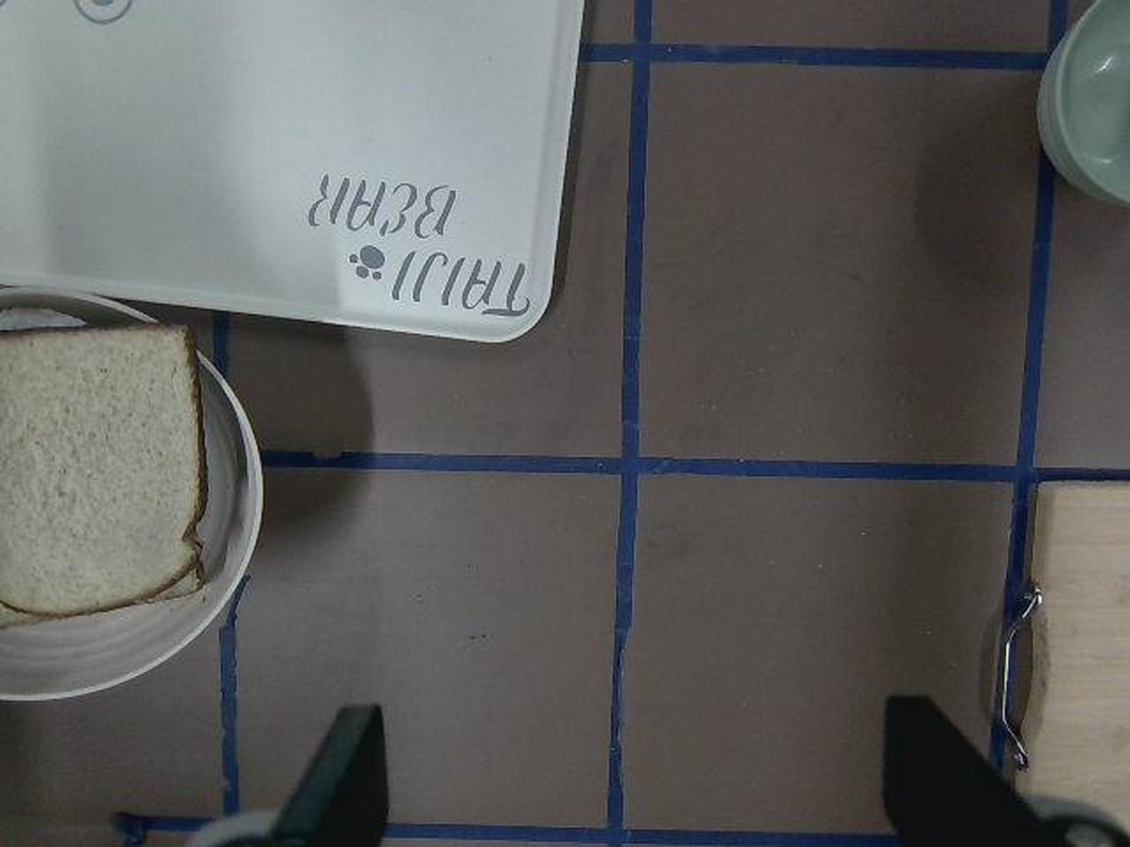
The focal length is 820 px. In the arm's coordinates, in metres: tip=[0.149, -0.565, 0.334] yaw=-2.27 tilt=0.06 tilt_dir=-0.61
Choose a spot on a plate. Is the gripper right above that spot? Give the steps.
Plate: at (67, 657)
Going straight down, the gripper lands at: (593, 490)
Error right in the picture ≈ -0.306 m
Error up in the picture ≈ -0.086 m
Picture right, in the arm's axes = (cos(yaw), sin(yaw)) = (cos(-2.27), sin(-2.27)) = (-0.644, -0.765)
Picture up, in the arm's axes = (-sin(yaw), cos(yaw)) = (0.765, -0.644)
Move = error right · picture right + error up · picture up = -0.306 · (-0.644, -0.765) + (-0.086) · (0.765, -0.644) = (0.131, 0.289) m
Target = tip + move = (0.149, -0.565) + (0.131, 0.289) = (0.280, -0.276) m
Distance to move = √(0.131² + 0.289²) = 0.317 m
Lined up (within 0.02 m)? 0.317 ≥ 0.02, so no
